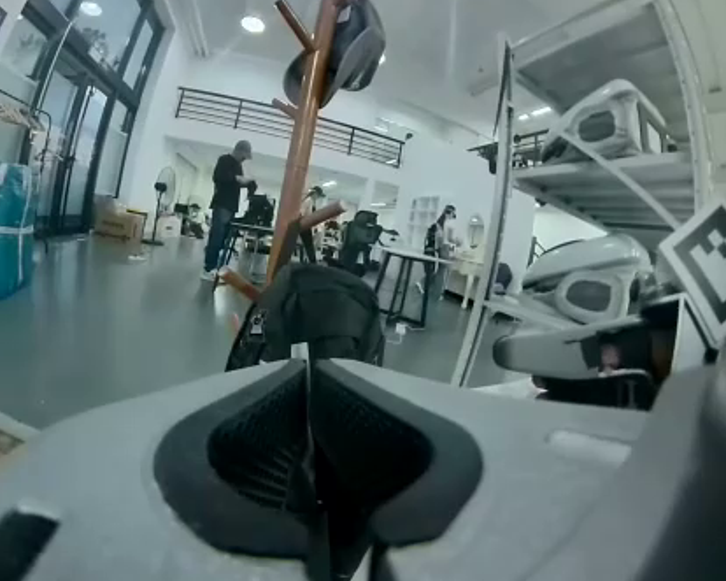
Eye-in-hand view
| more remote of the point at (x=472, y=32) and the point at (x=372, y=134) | point at (x=372, y=134) |
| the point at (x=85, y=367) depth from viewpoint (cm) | 86 |
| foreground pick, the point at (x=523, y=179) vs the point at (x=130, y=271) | point at (x=523, y=179) |
